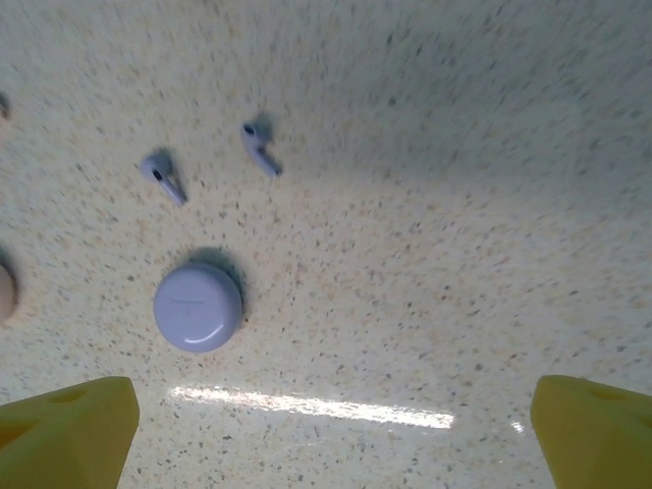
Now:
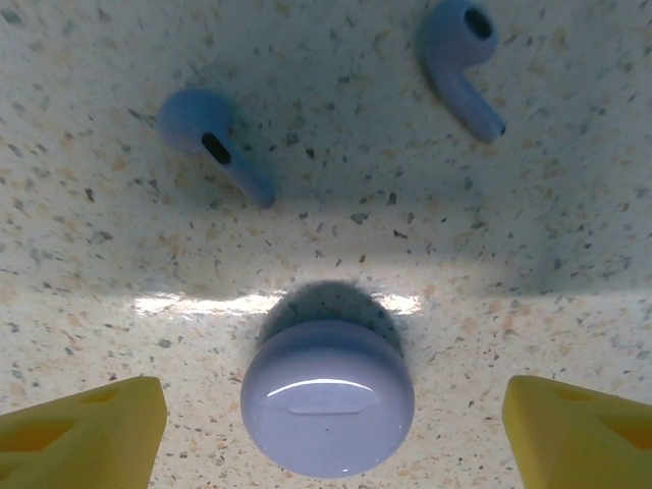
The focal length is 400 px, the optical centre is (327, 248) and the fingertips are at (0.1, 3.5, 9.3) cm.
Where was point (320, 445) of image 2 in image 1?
[185, 322]
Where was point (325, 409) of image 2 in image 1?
[188, 298]
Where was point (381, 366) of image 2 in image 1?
[218, 282]
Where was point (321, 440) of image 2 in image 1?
[186, 319]
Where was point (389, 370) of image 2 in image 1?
[224, 287]
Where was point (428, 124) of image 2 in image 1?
[250, 172]
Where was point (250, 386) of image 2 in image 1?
[158, 289]
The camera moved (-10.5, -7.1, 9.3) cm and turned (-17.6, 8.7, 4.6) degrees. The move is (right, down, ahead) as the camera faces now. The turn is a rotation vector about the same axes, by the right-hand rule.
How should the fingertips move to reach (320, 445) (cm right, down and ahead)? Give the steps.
In image 1: (185, 322)
Lens distortion: small
With the camera's turn undone = (185, 322) rotated by (17.6, -8.7, -4.6) degrees = (116, 213)
Shift in y = 213 - 445 = -232 px
Pixels from centre = 213 - 248 = -35 px
Depth = (focal length · move down - pixels from centre · move ahead) / shift = (400 · (-7.1) - (-35) · 9.3) / (-232) = (-2840 - (-325.5)) / (-232) = -2514.5 / (-232) = 10.8 cm
Right of the camera = (x - centre x) · depth / focal length = (320 - 327) · 10.8 / 400 = -0.2 cm
Down from the camera = (y - centre y) · depth / focal length = (445 - 248) · 10.8 / 400 = 5.3 cm
Offset = (right, down, depth) - fingertips = (-0.2, 5.3, 10.8) - (0.1, 3.5, 9.3) = (-0.3, 1.8, 1.5) cm
Between the fingers? no
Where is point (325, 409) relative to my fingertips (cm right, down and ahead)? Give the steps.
In image 1: (188, 298)
Lens distortion: small
With the camera's turn undone = (188, 298) rotated by (17.6, -8.7, -4.6) degrees = (114, 188)
Shift in y = 188 - 409 = -221 px
Pixels from centre = 188 - 248 = -60 px
Depth = (focal length · move down - pixels from centre · move ahead) / shift = (400 · (-7.1) - (-60) · 9.3) / (-221) = (-2840 - (-558)) / (-221) = -2282 / (-221) = 10.3 cm
Right of the camera = (x - centre x) · depth / focal length = (325 - 327) · 10.3 / 400 = -0.1 cm
Down from the camera = (y - centre y) · depth / focal length = (409 - 248) · 10.3 / 400 = 4.1 cm
Offset = (right, down, depth) - fingertips = (-0.1, 4.1, 10.3) - (0.1, 3.5, 9.3) = (-0.2, 0.6, 1.0) cm
Between the fingers? maybe
